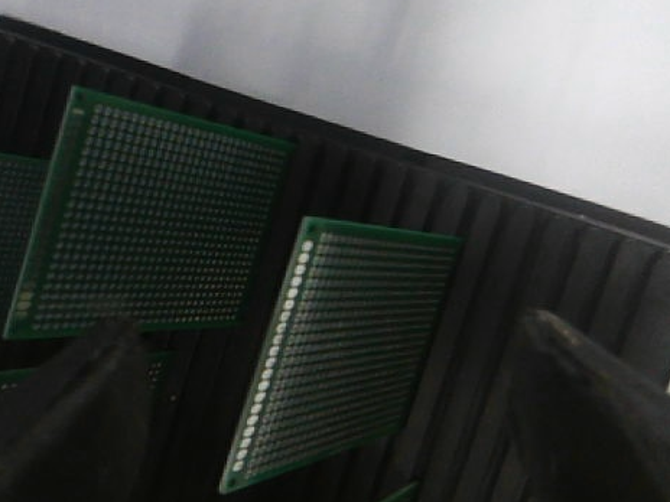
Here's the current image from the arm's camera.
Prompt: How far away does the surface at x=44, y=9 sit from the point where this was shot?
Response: 272mm

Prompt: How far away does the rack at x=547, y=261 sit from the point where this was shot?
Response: 202mm

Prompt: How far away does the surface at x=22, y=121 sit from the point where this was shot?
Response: 234mm

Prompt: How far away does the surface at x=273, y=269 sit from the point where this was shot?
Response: 219mm

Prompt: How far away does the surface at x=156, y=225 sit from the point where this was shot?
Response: 182mm

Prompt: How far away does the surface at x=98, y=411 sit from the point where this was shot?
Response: 90mm

